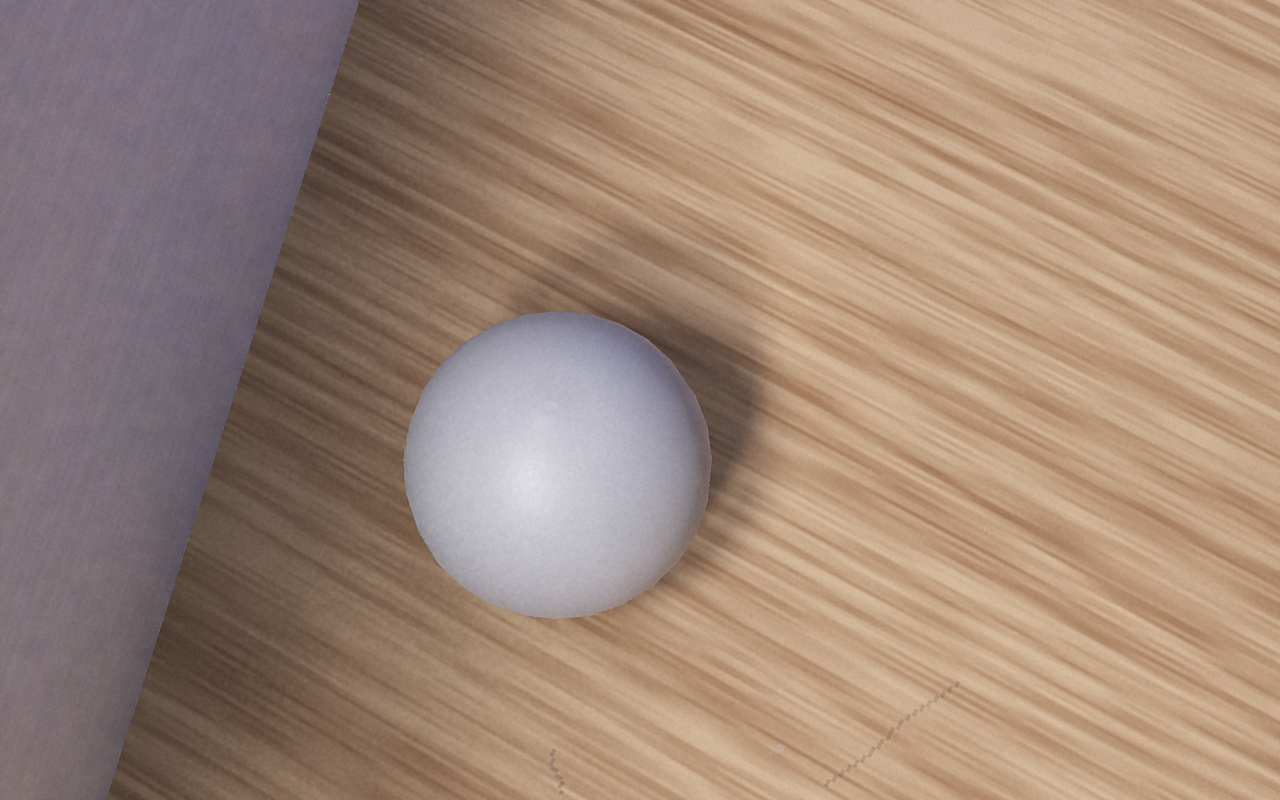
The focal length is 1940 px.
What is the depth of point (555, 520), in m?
0.331
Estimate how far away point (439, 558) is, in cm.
34.9
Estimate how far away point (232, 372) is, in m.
0.390
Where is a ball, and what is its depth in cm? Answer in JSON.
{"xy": [557, 465], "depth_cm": 33.0}
